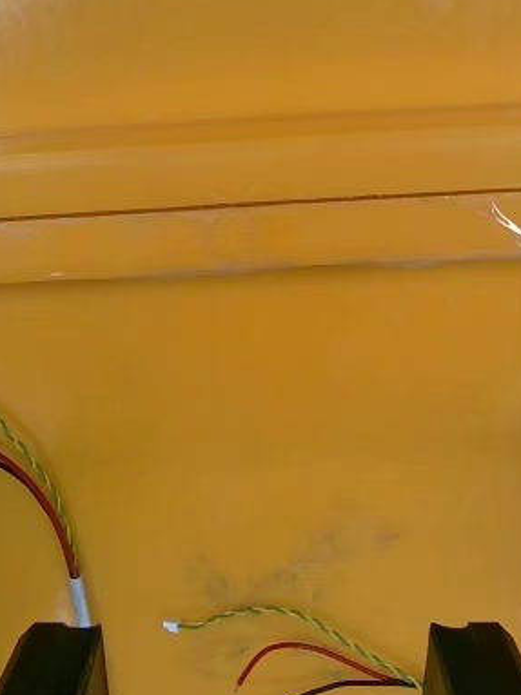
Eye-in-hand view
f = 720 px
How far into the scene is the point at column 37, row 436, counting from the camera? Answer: 25.7 centimetres
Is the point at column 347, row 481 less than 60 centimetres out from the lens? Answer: Yes
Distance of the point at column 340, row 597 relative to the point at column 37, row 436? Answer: 12.6 centimetres
